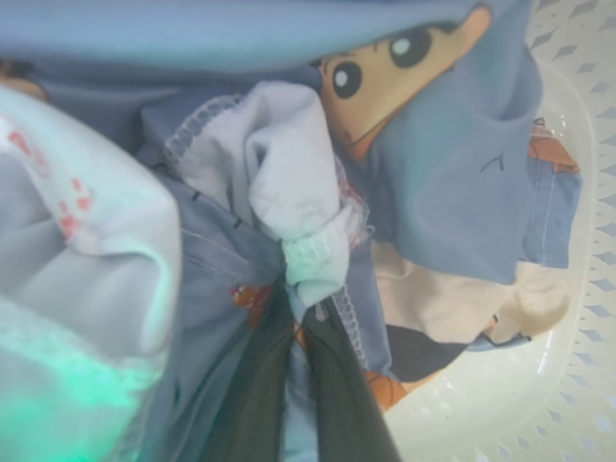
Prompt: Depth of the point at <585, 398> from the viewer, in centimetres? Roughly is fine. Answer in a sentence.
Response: In this image, the depth of the point at <585, 398> is roughly 13 cm.

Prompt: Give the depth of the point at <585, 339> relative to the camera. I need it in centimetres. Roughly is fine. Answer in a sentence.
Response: The range from the camera to the point at <585, 339> is 13 cm.

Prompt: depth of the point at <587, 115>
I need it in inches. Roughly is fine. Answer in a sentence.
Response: From where the picture was taken, the point at <587, 115> is about 4 in away.

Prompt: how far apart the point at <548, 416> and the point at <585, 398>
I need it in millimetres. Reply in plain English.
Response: Straight-line distance, the point at <548, 416> to the point at <585, 398>: 19 mm.

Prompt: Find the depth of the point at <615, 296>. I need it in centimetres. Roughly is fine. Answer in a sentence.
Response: Seen from the camera, the point at <615, 296> lies at a depth of 12 cm.

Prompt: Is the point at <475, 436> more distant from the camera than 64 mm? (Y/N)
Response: Y.

